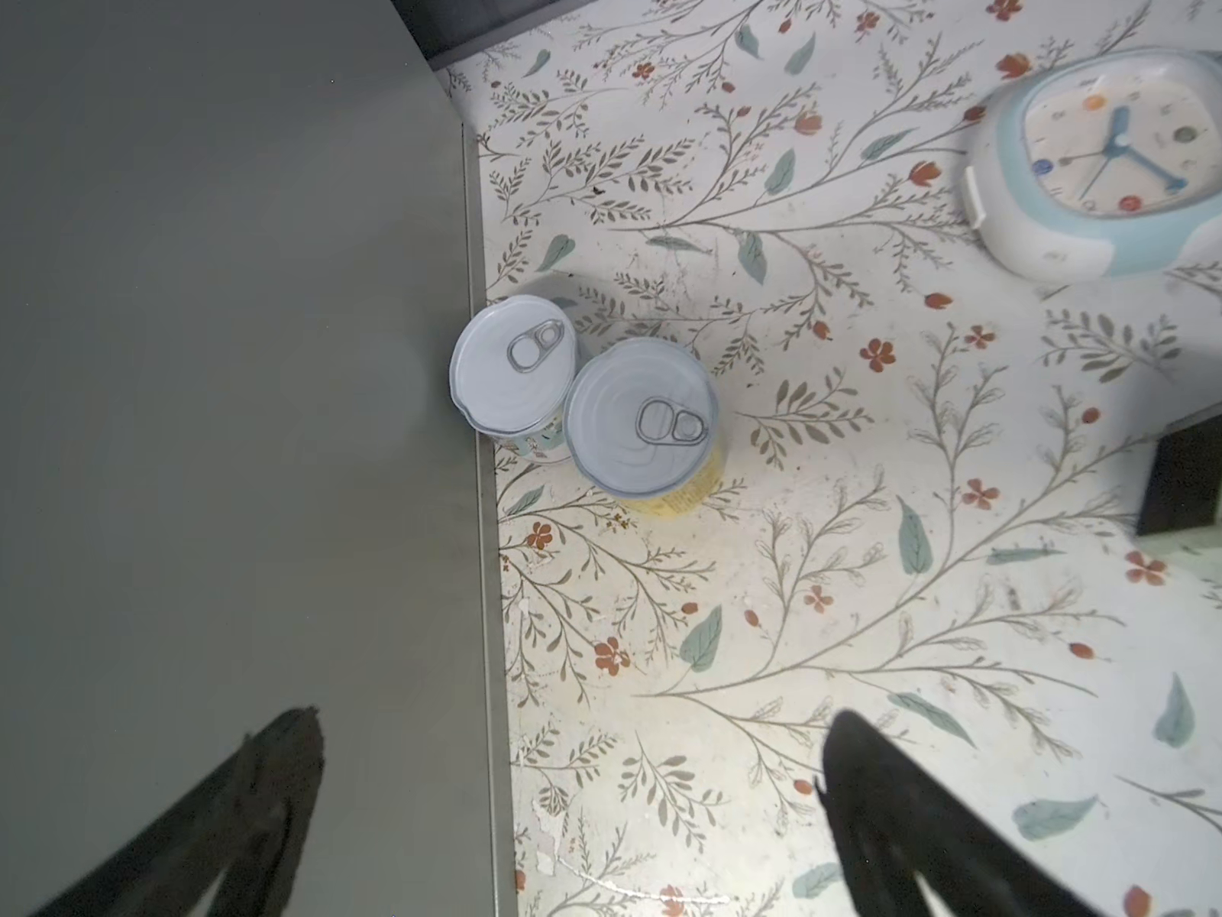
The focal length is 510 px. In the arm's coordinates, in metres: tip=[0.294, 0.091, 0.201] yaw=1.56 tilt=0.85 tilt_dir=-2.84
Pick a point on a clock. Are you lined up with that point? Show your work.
Clock: at (1114, 166)
Spot straight below the gripper: (687, 672)
Gap right in the picture ≈ 0.212 m
Gap up in the picture ≈ 0.205 m
Picture right, in the arm's axes = (cos(yaw), sin(yaw)) = (cos(1.56), sin(1.56)) = (0.011, 1.000)
Picture up, in the arm's axes = (-sin(yaw), cos(yaw)) = (-1.000, 0.011)
Move = gap right × picture right + gap up × picture up = 0.212 × (0.011, 1.000) + 0.205 × (-1.000, 0.011) = (-0.203, 0.214) m
New position = tip + move = (0.294, 0.091) + (-0.203, 0.214) = (0.091, 0.305) m
Length of the move = √((-0.203)² + 0.214²) = 0.295 m
Lined up (within 0.02 m)? 0.295 ≥ 0.02, so no
